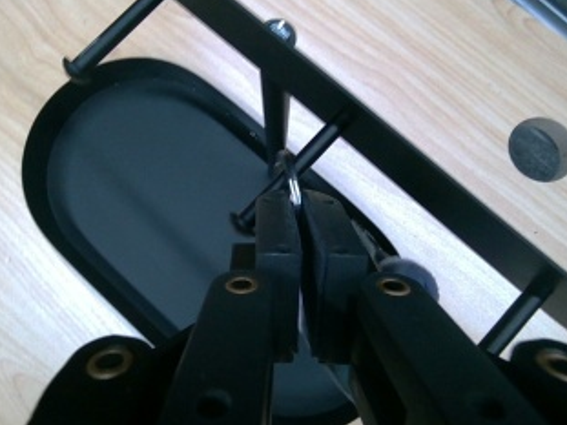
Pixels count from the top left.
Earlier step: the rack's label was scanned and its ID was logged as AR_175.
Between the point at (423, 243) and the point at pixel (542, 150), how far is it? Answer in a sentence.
A string stretched from the point at pixel (542, 150) to the point at (423, 243) would measure 114 mm.
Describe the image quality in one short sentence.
The photo is somewhat soft and grainy, with the dark parts showing little detail.
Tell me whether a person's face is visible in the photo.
No, there isn't one.
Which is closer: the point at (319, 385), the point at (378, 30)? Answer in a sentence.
Looking at the point at (319, 385) and the point at (378, 30), what sits nearer the lens is the point at (319, 385).
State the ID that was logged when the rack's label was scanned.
The logged ID was AR_175.
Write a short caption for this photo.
A black gripper holds a small metal ring above a black rack with an oval tray on a wooden surface.
